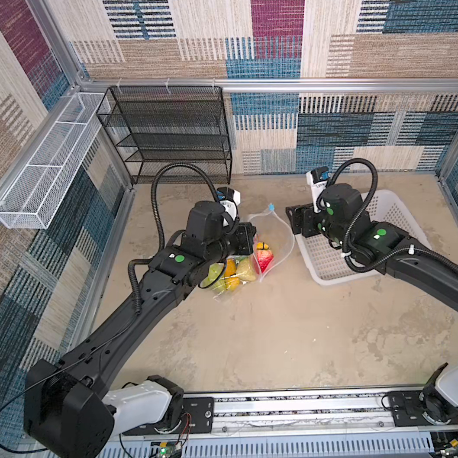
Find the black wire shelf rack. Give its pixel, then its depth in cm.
(145, 125), 108.4 cm
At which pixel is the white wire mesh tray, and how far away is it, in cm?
(33, 200), 71.8 cm
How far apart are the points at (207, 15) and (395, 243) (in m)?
0.71
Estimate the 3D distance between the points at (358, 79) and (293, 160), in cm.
36.0
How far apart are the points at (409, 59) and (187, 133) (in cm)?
72.0
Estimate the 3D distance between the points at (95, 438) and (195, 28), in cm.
86.8
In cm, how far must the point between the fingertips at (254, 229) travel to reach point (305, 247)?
19.9
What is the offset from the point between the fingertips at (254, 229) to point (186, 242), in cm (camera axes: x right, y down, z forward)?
-11.0, 1.0, -19.9
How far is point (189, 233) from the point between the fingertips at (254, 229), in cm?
22.9
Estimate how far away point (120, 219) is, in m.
1.17
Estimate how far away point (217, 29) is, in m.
0.85
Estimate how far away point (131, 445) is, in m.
0.72
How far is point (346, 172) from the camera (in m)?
1.27
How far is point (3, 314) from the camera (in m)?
0.69
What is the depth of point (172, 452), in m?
0.72
